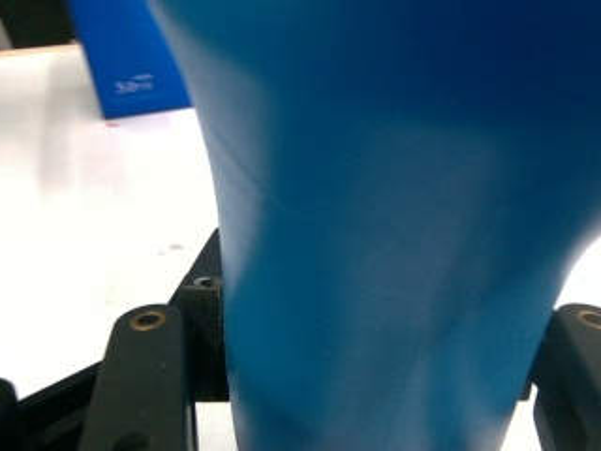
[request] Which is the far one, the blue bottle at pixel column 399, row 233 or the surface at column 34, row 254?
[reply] the surface at column 34, row 254
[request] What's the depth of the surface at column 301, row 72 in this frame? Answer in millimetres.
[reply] 45 mm
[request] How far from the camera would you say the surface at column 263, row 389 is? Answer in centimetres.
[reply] 7.3 cm
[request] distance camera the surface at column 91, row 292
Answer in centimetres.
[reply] 24.7 cm
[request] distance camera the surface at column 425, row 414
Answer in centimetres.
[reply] 7.0 cm
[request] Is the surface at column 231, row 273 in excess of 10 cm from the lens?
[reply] no
